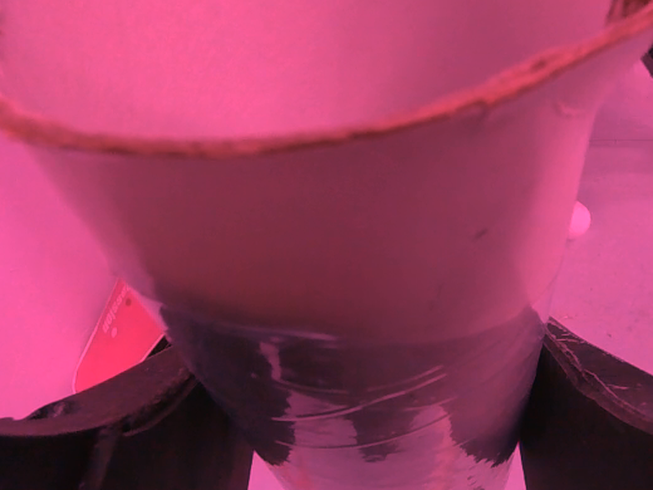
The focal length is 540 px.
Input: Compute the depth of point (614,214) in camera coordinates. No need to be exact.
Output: 13 in.
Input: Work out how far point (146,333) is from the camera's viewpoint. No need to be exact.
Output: 24 in.
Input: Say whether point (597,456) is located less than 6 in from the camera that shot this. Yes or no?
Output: Yes.
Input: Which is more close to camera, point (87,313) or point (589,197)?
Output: Point (589,197).
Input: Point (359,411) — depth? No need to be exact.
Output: 3 in.
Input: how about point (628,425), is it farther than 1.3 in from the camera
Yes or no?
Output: Yes.
